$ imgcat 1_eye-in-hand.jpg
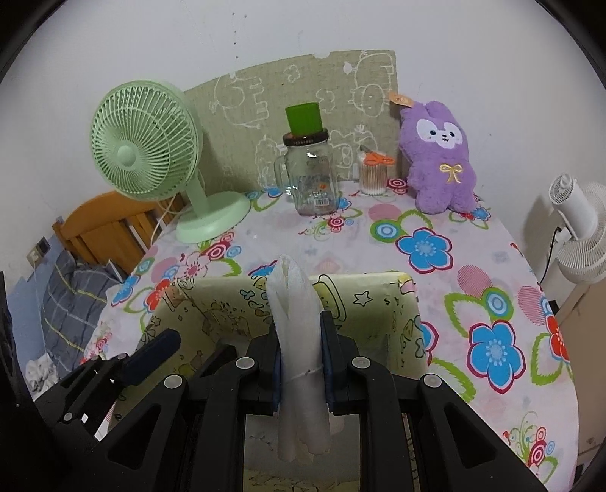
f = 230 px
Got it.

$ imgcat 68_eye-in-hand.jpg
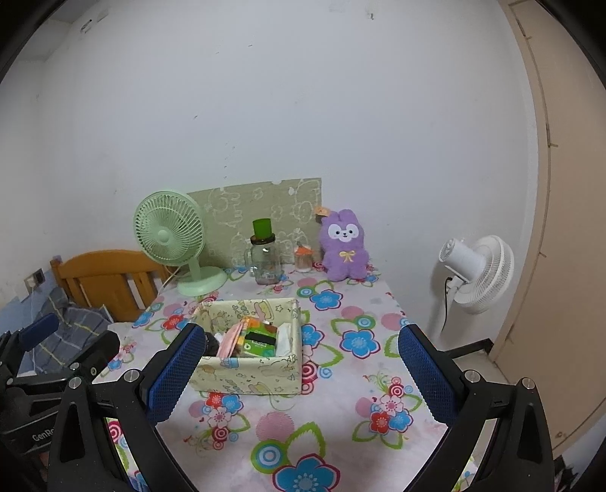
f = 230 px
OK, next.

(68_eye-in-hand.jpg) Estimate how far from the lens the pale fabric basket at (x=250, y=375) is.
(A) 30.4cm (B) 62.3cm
A
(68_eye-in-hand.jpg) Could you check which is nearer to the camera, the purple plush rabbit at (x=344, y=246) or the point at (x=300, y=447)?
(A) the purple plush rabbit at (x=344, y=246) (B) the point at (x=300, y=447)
B
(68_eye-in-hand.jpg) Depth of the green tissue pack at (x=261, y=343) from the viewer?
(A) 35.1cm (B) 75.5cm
A
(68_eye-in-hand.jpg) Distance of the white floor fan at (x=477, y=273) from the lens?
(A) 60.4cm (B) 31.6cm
A
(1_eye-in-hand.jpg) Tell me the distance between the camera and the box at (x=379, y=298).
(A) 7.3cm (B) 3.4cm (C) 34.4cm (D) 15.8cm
D
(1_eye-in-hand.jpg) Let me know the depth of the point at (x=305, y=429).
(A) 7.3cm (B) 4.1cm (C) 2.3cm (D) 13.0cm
A
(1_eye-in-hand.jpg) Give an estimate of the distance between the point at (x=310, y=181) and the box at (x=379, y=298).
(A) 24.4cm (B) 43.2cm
A
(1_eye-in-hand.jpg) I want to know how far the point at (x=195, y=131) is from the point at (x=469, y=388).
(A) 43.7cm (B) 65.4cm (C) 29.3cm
A
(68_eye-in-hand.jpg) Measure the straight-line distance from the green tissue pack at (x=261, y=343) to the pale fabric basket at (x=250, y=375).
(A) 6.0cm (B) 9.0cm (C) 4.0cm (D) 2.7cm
A
